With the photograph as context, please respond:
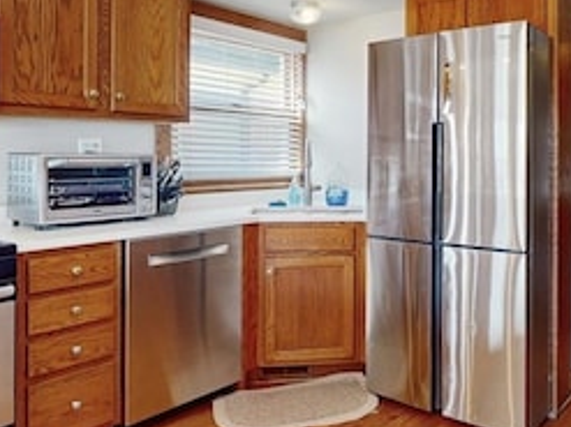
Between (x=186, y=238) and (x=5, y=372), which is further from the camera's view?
(x=186, y=238)

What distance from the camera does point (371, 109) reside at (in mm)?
3016

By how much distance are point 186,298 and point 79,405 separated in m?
0.59

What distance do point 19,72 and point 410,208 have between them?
1775 millimetres

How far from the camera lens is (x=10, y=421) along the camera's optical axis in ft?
8.05

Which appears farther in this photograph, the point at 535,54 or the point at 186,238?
the point at 186,238

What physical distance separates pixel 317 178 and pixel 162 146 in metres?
1.13

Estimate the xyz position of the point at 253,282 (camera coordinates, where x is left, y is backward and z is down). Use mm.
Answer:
(138, -3277, 345)

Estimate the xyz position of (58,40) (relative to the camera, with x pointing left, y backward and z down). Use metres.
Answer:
(0.96, -2.79, -0.76)

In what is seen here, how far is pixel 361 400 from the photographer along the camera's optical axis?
10.2 ft

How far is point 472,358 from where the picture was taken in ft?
8.85

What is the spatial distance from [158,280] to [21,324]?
22.1 inches

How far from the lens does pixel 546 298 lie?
269 centimetres

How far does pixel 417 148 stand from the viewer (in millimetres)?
2803

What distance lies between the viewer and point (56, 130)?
313 centimetres

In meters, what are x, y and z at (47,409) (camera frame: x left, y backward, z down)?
(0.87, -2.60, 0.73)

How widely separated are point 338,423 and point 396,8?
2.38 m

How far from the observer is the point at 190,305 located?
118 inches

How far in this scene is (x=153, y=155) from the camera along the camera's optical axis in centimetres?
324

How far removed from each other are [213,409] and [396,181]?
138 cm
